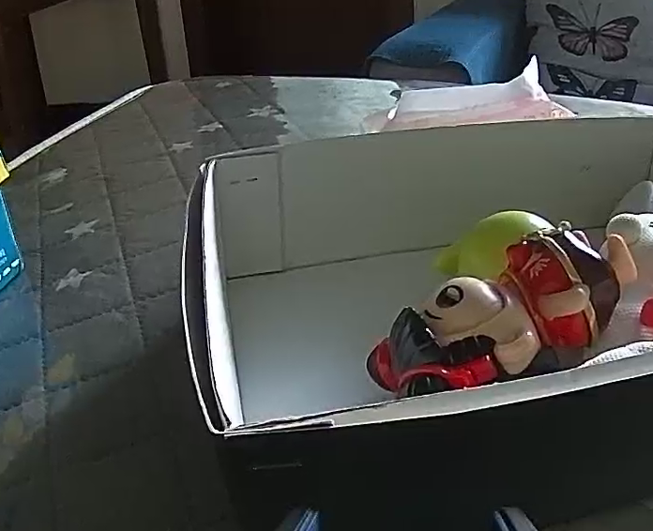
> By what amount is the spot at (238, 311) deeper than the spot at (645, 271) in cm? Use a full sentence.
The extra depth of the spot at (238, 311) over the spot at (645, 271) is 7.3 cm.
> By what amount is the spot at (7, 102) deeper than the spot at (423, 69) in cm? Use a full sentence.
The extra depth of the spot at (7, 102) over the spot at (423, 69) is 134.3 cm.
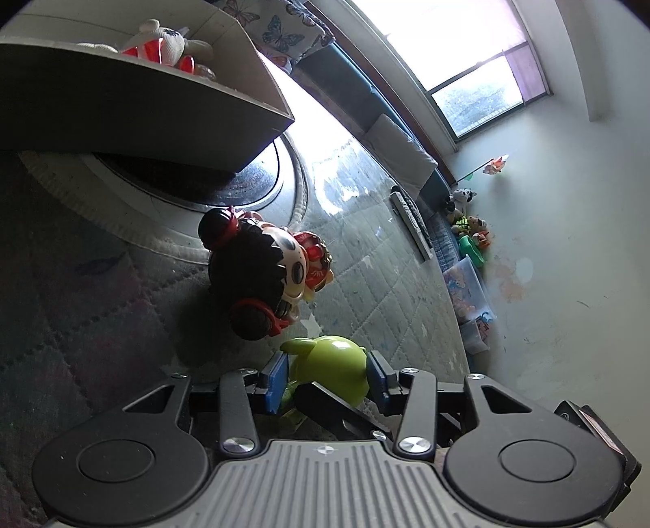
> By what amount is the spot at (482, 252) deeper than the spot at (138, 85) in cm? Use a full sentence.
The extra depth of the spot at (482, 252) over the spot at (138, 85) is 197.2 cm.
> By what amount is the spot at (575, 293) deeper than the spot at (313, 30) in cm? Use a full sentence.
The extra depth of the spot at (575, 293) over the spot at (313, 30) is 33.9 cm.
